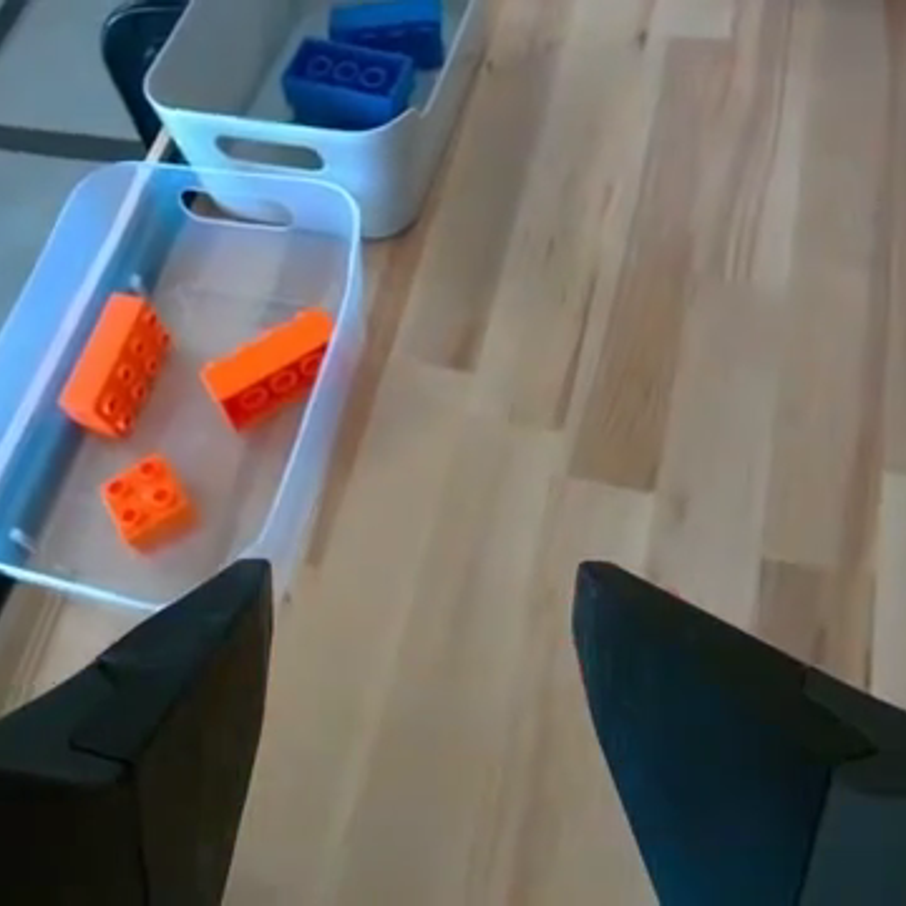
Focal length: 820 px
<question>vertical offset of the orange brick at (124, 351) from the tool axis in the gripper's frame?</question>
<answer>Down: 28 millimeters.</answer>
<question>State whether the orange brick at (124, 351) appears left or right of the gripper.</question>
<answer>Left.</answer>
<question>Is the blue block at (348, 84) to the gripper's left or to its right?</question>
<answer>Left.</answer>
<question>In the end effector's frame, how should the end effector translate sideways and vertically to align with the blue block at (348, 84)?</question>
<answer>Left: 19 millimeters and up: 96 millimeters.</answer>
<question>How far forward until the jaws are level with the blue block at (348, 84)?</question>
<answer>About 375 millimeters.</answer>
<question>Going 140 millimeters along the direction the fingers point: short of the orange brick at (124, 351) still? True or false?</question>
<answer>True.</answer>
